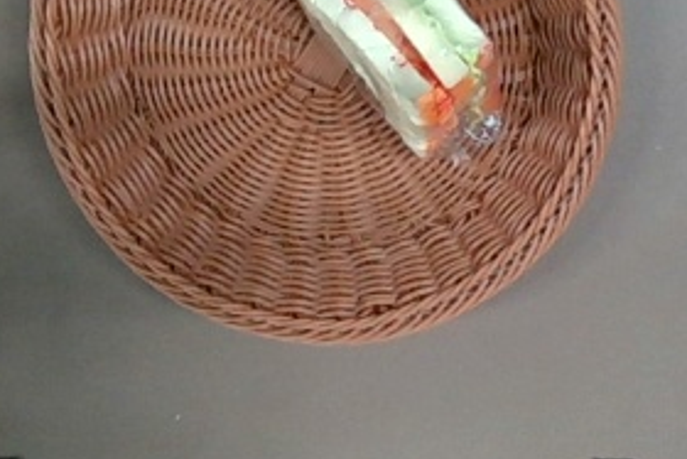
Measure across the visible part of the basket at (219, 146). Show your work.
True span ≈ 29.0 cm
Opposite edges: (30, 47), (619, 47)
Span in the image = 619 - 30 = 589 px
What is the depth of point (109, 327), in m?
0.57
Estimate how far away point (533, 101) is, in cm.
50.8
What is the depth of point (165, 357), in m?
0.57
